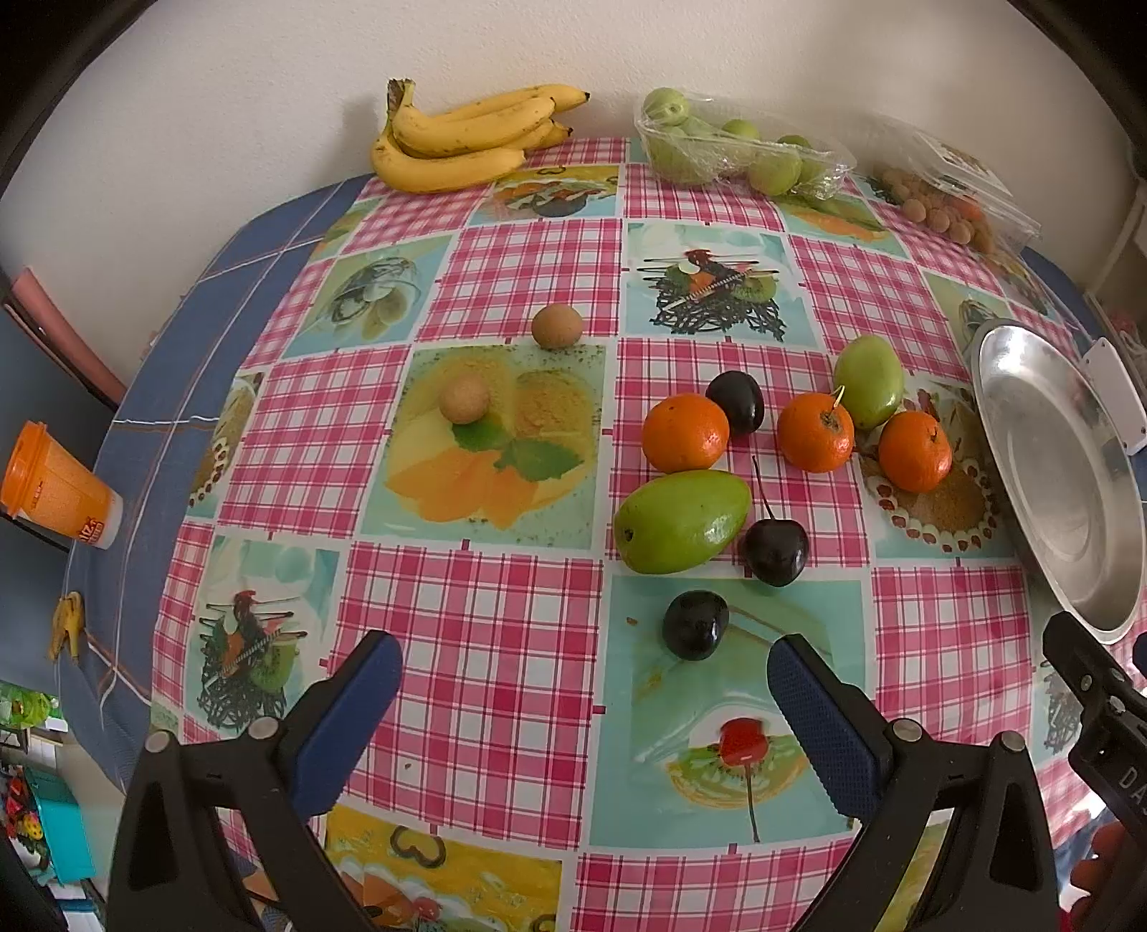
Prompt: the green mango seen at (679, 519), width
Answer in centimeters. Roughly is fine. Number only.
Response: 4

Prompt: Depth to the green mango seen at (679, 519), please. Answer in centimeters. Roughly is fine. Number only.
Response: 15

